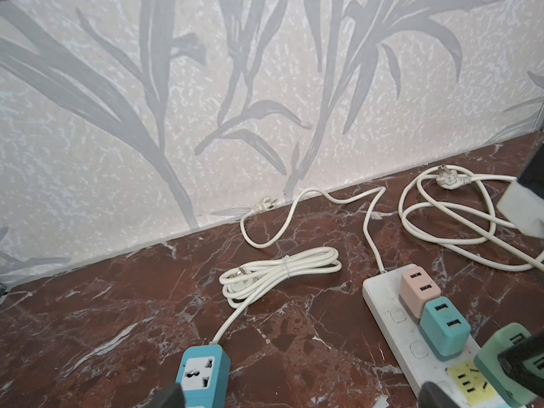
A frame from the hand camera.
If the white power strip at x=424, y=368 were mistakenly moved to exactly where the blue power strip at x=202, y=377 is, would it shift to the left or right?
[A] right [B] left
B
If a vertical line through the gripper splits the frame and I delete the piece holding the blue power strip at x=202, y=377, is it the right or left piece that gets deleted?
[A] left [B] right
A
